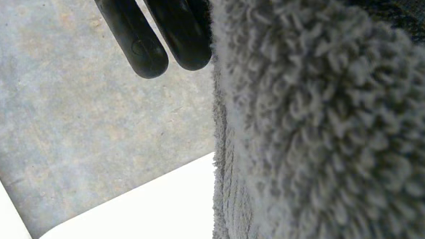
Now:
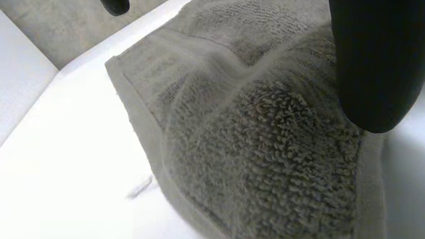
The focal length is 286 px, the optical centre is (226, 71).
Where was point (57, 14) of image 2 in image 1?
[51, 182]
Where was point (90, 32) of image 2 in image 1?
[77, 201]
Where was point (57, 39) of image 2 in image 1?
[43, 206]
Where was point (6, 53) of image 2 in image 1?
out of view
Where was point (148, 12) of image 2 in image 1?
[139, 186]
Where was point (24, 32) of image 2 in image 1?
[11, 197]
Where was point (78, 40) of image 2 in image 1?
[64, 208]
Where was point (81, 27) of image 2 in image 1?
[71, 195]
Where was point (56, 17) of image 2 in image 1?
[49, 184]
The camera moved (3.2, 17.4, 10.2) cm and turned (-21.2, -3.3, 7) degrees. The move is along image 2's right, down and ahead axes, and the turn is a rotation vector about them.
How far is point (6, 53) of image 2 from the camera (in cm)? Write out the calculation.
Same point in image 1: out of view, so can't triangulate
Depth by eye ≈ 54.7 cm
